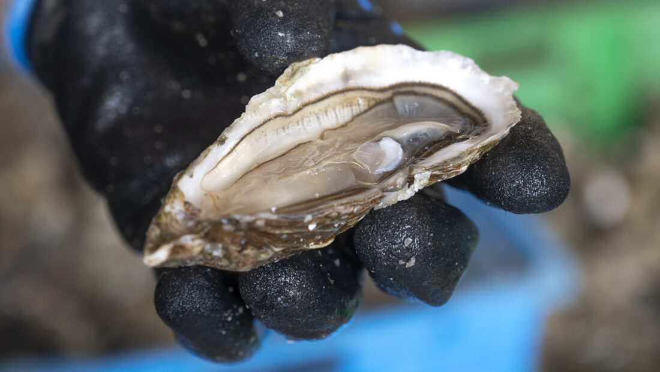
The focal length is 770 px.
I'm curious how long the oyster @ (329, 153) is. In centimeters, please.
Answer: 9.0
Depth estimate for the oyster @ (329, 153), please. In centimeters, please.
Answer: 18.1
